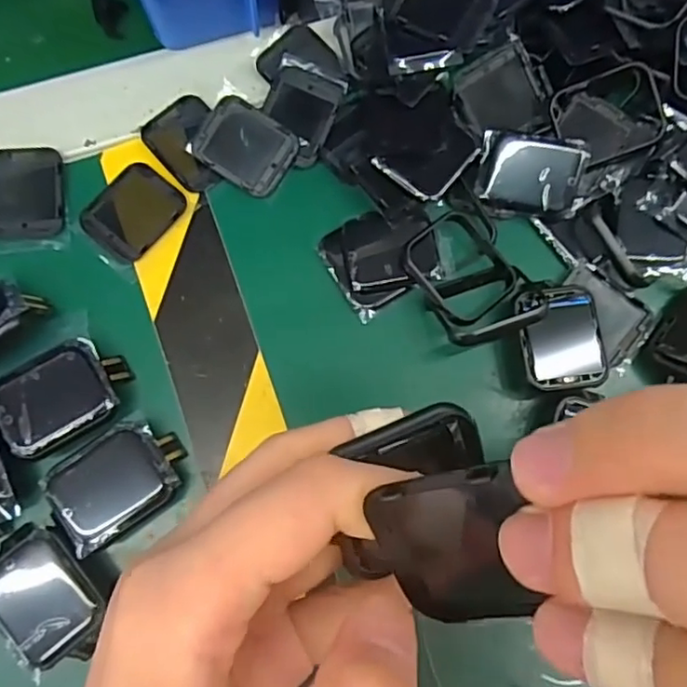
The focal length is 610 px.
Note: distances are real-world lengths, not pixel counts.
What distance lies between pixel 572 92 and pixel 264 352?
178mm

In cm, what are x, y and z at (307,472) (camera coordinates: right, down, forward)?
(-0.8, 2.8, 13.0)

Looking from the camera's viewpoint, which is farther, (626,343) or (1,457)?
(626,343)

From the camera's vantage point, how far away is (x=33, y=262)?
0.256 m

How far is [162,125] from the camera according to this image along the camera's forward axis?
0.272 m

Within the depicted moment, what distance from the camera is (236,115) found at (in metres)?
0.269

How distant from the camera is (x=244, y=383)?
0.839 feet

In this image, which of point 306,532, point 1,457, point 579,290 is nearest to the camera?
point 306,532

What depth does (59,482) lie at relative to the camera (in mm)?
226

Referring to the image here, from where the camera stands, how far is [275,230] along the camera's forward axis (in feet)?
0.877

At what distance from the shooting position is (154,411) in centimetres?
25.0

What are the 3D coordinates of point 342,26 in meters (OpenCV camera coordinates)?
(-0.001, -0.144, 0.277)

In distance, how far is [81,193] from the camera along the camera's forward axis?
0.871 feet

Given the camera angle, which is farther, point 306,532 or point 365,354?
point 365,354

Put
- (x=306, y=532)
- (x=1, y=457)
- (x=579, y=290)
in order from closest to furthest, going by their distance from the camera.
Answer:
1. (x=306, y=532)
2. (x=1, y=457)
3. (x=579, y=290)

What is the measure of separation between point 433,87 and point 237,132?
0.290ft

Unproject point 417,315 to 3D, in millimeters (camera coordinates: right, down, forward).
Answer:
(32, -12, 262)

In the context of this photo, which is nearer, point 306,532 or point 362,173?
point 306,532

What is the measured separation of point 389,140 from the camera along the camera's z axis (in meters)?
0.262

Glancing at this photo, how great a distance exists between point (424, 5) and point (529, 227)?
108mm

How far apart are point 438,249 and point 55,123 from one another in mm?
181

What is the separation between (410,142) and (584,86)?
8.3cm
